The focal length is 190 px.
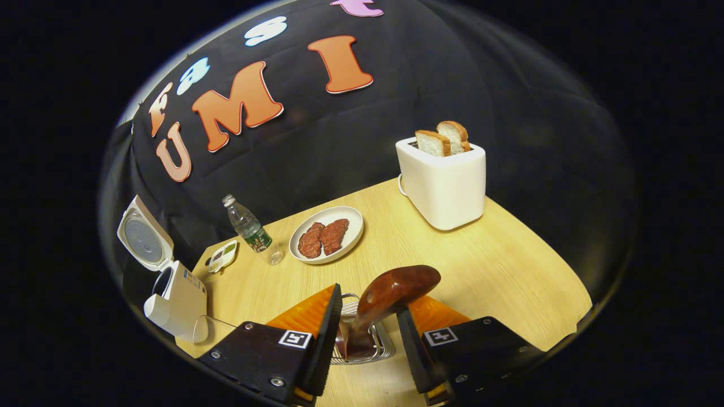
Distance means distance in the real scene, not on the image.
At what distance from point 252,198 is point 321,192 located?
29.0cm

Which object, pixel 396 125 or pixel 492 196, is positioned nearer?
pixel 396 125

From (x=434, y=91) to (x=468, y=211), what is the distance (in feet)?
1.693

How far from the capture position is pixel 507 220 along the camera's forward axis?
292 mm

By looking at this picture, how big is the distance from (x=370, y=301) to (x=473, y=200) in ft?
0.926

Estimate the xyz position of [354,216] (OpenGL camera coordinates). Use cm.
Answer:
(-2.3, -2.6, -46.2)

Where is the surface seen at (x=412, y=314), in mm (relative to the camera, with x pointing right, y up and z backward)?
(32, -79, -96)

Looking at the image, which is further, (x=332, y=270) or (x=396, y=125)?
(x=396, y=125)

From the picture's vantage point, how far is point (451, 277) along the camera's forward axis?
0.247 m

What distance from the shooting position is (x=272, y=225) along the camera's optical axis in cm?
61.1

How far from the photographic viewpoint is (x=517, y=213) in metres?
0.622

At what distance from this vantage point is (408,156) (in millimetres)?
334

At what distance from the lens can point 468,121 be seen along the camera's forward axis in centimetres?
54.6

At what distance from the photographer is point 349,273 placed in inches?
12.86

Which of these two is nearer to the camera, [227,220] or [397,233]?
[397,233]

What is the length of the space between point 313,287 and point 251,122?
0.612m

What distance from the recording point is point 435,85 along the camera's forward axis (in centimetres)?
47.4

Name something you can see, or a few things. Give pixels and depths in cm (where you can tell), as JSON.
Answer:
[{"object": "wire chopstick holder", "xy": [362, 345]}, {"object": "pale wooden worktop", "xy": [497, 265], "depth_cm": 22.5}, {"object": "glossy brown wooden spoon", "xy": [385, 302], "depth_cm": 8.9}]
